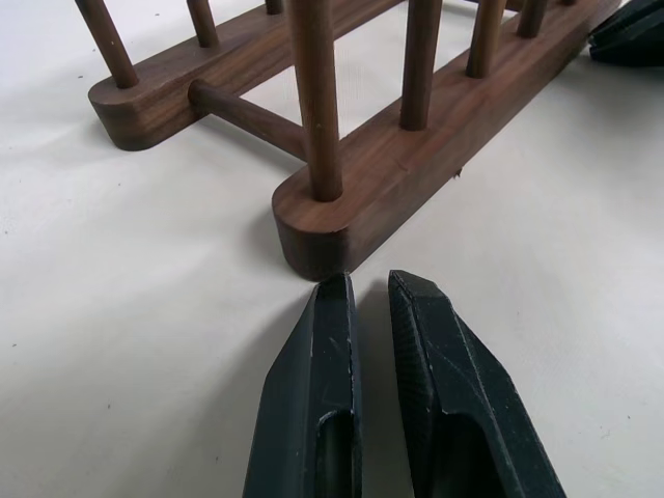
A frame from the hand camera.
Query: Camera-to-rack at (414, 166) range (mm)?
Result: About 110 millimeters from the camera.
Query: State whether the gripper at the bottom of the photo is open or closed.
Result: Slightly open
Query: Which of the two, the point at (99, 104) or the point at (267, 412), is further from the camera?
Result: The farther one is the point at (99, 104).
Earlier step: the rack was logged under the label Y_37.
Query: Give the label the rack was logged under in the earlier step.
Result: Y_37
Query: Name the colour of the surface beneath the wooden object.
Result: The surface is white.
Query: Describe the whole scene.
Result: A dark brown wooden rack with upright round pegs stands on a white surface. The two black jaws of a gripper point towards the near end of one of its rails. Another black object is partly visible at the upper right edge.
